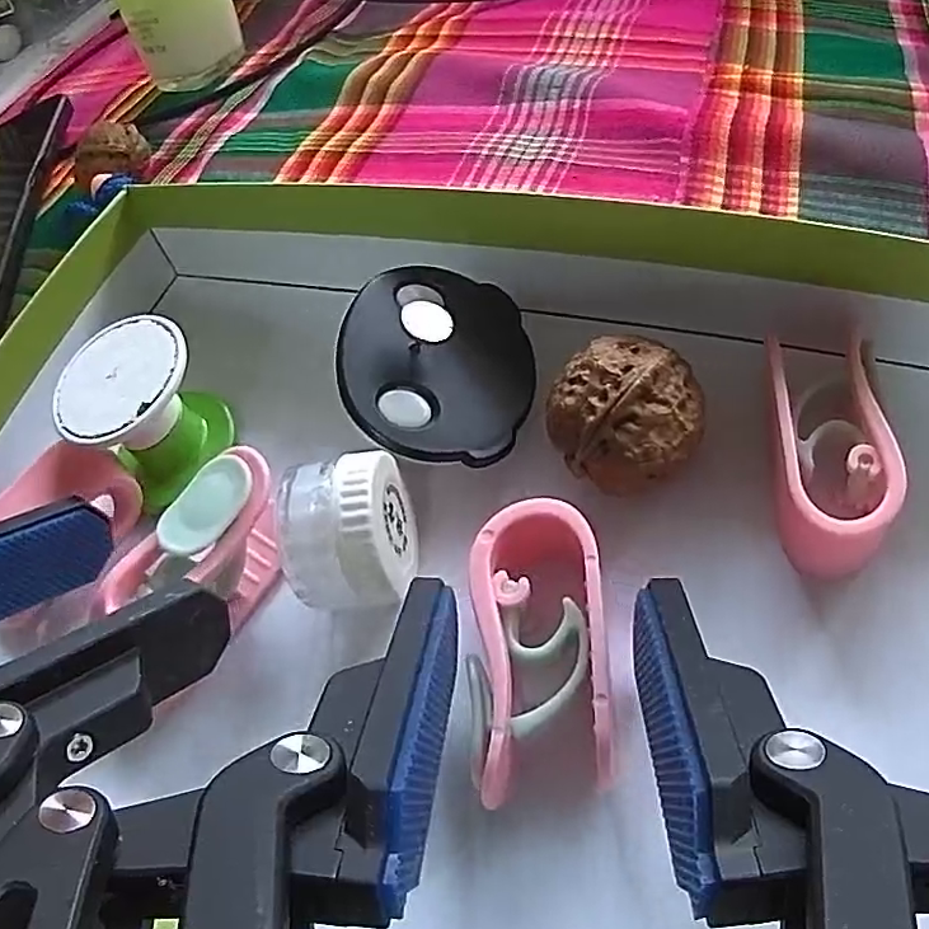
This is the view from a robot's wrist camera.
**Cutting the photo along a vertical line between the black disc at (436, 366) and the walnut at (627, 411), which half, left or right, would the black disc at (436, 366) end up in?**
Left

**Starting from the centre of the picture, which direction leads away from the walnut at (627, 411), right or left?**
Left

